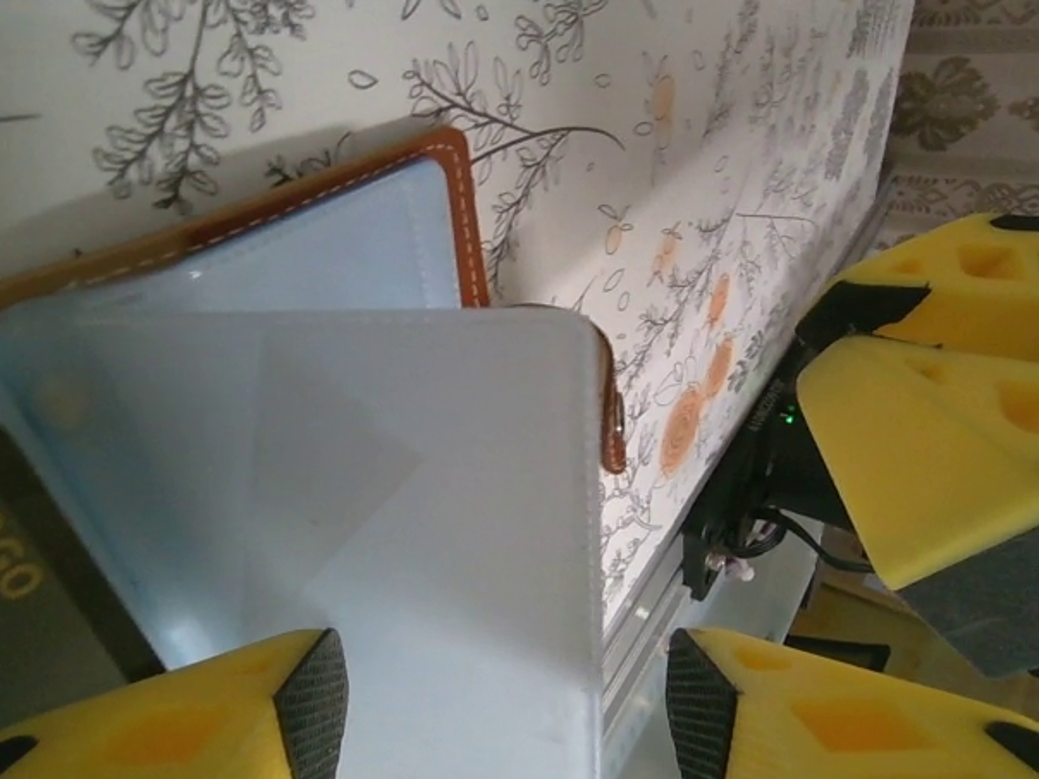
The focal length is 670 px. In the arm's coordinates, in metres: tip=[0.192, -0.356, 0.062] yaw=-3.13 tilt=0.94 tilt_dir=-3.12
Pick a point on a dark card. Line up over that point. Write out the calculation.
Dark card: pixel (7, 587)
Going straight down, the gripper lands at: (507, 658)
Gap right in the image ~ -0.043 m
Gap up in the image ~ 0.024 m
Image right, in the arm's axes = (cos(yaw), sin(yaw)) = (cos(-3.13), sin(-3.13)) = (-1.000, -0.012)
Image up, in the arm's axes = (-sin(yaw), cos(yaw)) = (0.012, -1.000)
Move = gap right * image right + gap up * image up = -0.043 * (-1.000, -0.012) + 0.024 * (0.012, -1.000) = (0.043, -0.023) m
Goal = tip + move = (0.192, -0.356) + (0.043, -0.023) = (0.235, -0.379) m
Length of the move = sqrt(0.043**2 + (-0.023)**2) = 0.049 m
Lined up before the move (within 0.02 m)? 0.049 >= 0.02, so no
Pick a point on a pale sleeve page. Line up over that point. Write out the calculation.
Pale sleeve page: pixel (422, 570)
Going straight down, the gripper lands at: (507, 658)
Gap right in the image ~ -0.007 m
Gap up in the image ~ 0.016 m
Image right, in the arm's axes = (cos(yaw), sin(yaw)) = (cos(-3.13), sin(-3.13)) = (-1.000, -0.012)
Image up, in the arm's axes = (-sin(yaw), cos(yaw)) = (0.012, -1.000)
Move = gap right * image right + gap up * image up = -0.007 * (-1.000, -0.012) + 0.016 * (0.012, -1.000) = (0.007, -0.016) m
Goal = tip + move = (0.192, -0.356) + (0.007, -0.016) = (0.199, -0.372) m
Length of the move = sqrt(0.007**2 + (-0.016)**2) = 0.017 m
Lined up before the move (within 0.02 m)? 0.017 < 0.02, so yes
